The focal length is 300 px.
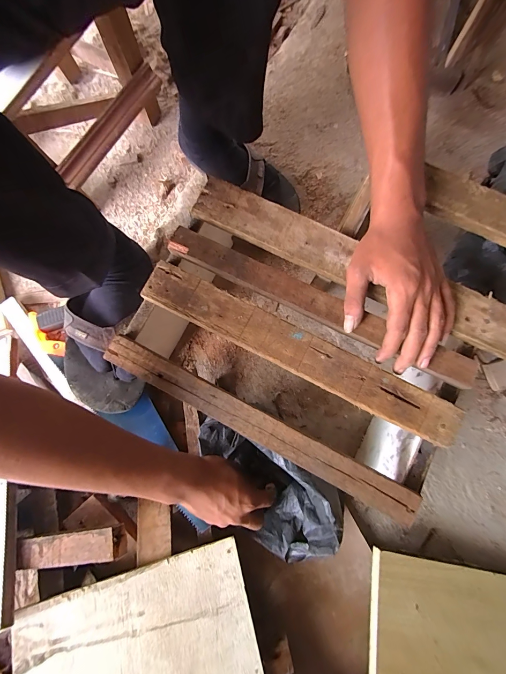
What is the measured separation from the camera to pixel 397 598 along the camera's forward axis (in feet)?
1.252

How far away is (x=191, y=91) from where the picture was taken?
339mm

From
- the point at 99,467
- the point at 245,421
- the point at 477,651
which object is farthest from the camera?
the point at 477,651

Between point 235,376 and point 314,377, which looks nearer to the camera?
point 314,377

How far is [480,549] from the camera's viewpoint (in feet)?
1.389

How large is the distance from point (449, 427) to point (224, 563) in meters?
0.319

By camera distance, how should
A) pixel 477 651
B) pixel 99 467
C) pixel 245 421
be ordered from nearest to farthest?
pixel 99 467 → pixel 245 421 → pixel 477 651

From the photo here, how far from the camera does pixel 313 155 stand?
1.798ft

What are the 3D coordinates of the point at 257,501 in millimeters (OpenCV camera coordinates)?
(5, 202, 368)

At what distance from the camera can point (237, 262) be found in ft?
1.125

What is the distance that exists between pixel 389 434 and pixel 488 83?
68.3 cm

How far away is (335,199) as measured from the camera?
534 mm

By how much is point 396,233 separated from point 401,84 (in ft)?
0.406

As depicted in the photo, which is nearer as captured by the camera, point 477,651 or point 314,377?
point 314,377

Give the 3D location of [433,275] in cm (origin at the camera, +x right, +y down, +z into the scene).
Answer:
(17.7, -6.1, 29.4)

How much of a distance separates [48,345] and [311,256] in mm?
438

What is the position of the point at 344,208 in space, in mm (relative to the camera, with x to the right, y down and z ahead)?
(162, -228, 530)

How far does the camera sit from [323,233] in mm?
343

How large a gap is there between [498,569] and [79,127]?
1.068 m

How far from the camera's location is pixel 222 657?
0.348 metres

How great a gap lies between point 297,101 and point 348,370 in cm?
54.8

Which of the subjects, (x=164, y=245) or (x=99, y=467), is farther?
(x=164, y=245)

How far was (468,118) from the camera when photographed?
1.783ft
